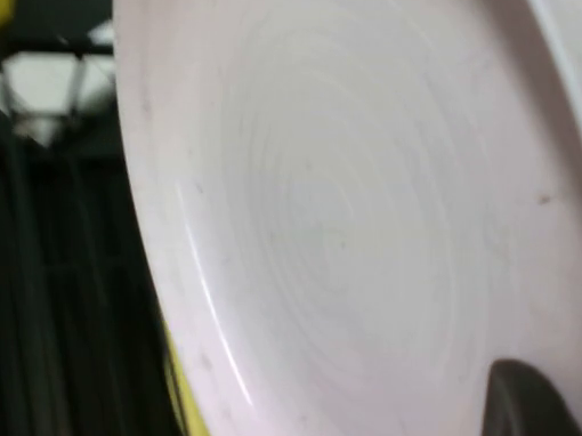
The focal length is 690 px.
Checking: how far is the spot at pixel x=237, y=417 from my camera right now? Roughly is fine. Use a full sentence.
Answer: The distance between the lens and the spot at pixel x=237, y=417 is 22 cm.
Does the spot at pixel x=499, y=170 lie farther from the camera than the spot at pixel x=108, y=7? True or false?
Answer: False.
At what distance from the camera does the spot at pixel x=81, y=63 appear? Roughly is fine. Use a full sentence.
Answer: From the lens, the spot at pixel x=81, y=63 is about 42 cm away.
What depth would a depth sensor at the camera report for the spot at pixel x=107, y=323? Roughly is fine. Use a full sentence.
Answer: Measured from the camera, the spot at pixel x=107, y=323 is 36 cm away.
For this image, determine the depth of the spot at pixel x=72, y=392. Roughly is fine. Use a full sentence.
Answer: Along the camera's viewing axis, the spot at pixel x=72, y=392 is 34 cm out.
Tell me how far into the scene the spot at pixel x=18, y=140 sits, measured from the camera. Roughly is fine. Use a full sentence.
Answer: Measured from the camera, the spot at pixel x=18, y=140 is 39 cm away.
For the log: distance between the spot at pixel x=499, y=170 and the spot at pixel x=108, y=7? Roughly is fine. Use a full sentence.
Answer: The vector from the spot at pixel x=499, y=170 to the spot at pixel x=108, y=7 has a length of 40 cm.
